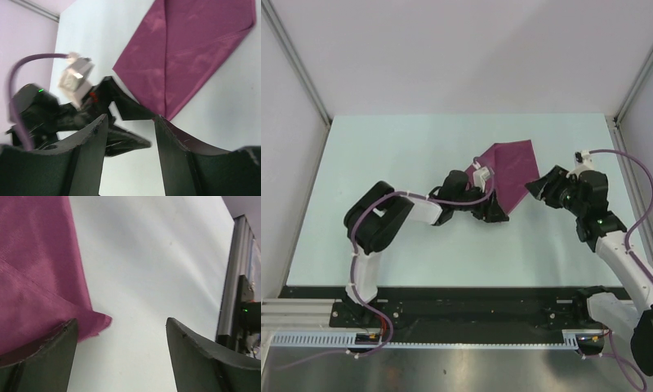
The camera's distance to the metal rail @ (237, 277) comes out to 44.3 cm.
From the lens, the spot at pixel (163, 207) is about 29.4 cm away.
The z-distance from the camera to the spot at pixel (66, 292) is 16.3 cm.
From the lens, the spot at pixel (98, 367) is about 17.5 cm away.
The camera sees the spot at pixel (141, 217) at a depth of 25.5 cm.
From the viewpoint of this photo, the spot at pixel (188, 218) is 34.2 cm away.
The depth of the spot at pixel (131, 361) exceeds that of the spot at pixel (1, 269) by 6.9 cm.
